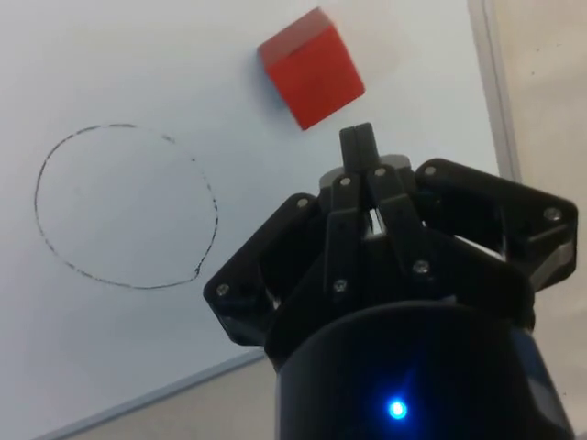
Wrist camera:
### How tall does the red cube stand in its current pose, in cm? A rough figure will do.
As it sits, the red cube is 5 cm tall.

